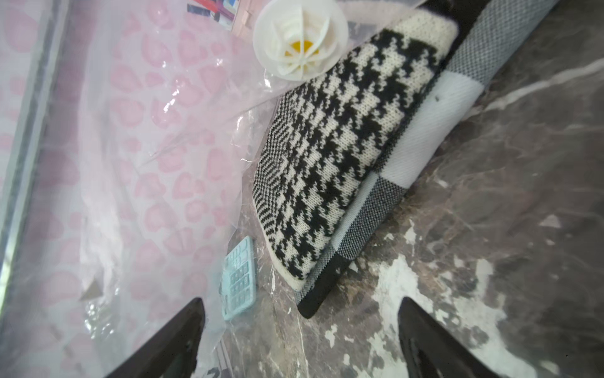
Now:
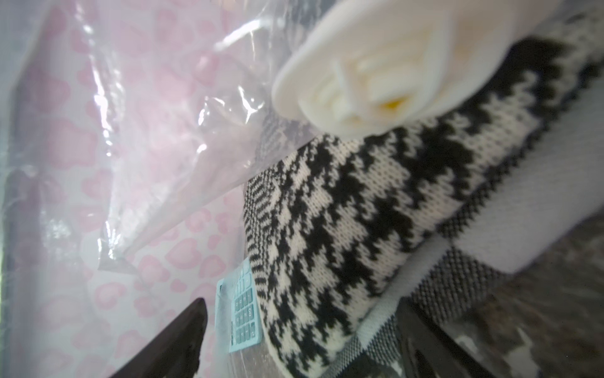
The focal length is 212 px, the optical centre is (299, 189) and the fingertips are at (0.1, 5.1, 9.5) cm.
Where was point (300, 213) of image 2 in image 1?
[302, 167]
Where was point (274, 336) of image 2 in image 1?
[280, 251]
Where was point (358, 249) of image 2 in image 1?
[334, 180]
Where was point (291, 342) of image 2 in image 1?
[292, 249]
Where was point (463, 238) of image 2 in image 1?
[383, 171]
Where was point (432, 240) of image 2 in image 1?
[371, 176]
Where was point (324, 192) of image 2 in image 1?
[317, 153]
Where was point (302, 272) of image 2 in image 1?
[302, 200]
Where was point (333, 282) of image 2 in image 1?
[320, 202]
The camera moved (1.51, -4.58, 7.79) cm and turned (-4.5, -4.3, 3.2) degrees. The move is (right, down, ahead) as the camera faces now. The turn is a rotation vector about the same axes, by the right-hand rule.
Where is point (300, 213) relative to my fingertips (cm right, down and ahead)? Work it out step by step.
In image 1: (302, 167)
Lens distortion: small, but non-square pixels can throw off triangulation
Depth by eye: about 11.3 cm
Right of the camera = (x - centre x) * depth / focal length = (300 - 299) * 11.3 / 212 = 0.1 cm
Down from the camera = (y - centre y) * depth / focal length = (213 - 189) * 11.3 / 212 = 1.3 cm
From the fingertips = (right, down, depth) - fingertips = (0.1, 1.3, 11.3) - (0.1, 5.1, 9.5) = (0.0, -3.8, 1.8) cm
Between the fingers? no
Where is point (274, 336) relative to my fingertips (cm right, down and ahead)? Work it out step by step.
In image 1: (280, 251)
Lens distortion: small
Corrected for the turn = (280, 251) rotated by (4.5, 4.3, -3.2) degrees = (299, 234)
Parallax in y = 234 - 336 = -102 px
Pixels from centre = 234 - 189 = 45 px
Depth = (focal length * move down - pixels from centre * move ahead) / parallax = (212 * (-4.58) - 45 * 7.79) / (-102) = (-970.96 - 350.55) / (-102) = -1321.51 / (-102) = 13.0 cm
Right of the camera: about -1.5 cm
Down from the camera: about 8.4 cm
From the fingertips = (right, down, depth) - fingertips = (-1.5, 8.4, 13.0) - (0.1, 5.1, 9.5) = (-1.6, 3.3, 3.5) cm
Between the fingers? no
